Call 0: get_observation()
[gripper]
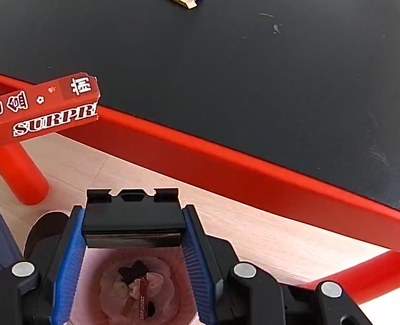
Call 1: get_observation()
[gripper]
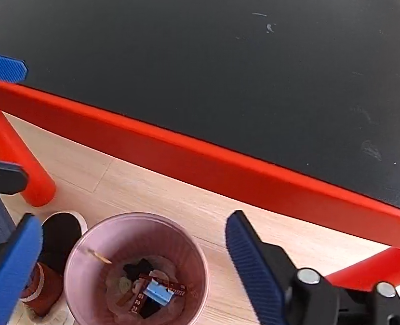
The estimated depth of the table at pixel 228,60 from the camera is 24.2 centimeters.
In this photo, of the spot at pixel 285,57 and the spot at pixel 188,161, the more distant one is the spot at pixel 285,57.
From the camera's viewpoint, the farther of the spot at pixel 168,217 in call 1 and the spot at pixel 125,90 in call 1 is the spot at pixel 168,217 in call 1.
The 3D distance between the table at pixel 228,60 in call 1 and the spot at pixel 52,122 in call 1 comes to 15.9 centimeters.
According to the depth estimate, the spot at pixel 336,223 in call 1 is 20.6 centimeters from the camera.
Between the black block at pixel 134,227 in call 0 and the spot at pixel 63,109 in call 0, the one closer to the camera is the black block at pixel 134,227 in call 0.
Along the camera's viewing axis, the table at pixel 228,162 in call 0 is 18.7 centimeters out.
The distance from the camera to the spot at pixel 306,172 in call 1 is 19.0 centimeters.
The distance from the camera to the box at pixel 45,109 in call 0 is 13.6 centimeters.
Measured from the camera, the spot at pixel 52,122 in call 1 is 22.6 centimeters away.
